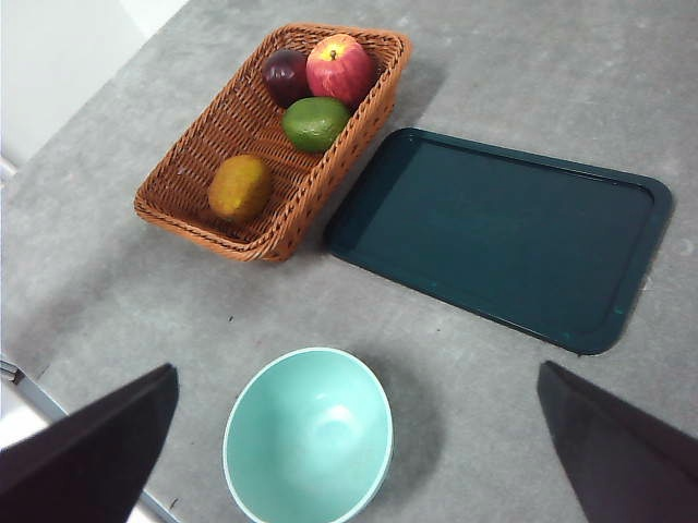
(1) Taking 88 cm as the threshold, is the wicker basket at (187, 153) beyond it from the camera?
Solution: No.
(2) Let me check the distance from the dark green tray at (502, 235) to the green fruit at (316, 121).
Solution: 21.1 cm.
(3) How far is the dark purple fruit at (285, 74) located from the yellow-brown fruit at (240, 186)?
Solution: 14.1 cm.
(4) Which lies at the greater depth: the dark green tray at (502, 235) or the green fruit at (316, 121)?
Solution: The green fruit.
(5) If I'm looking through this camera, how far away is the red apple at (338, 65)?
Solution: 48.9 cm.
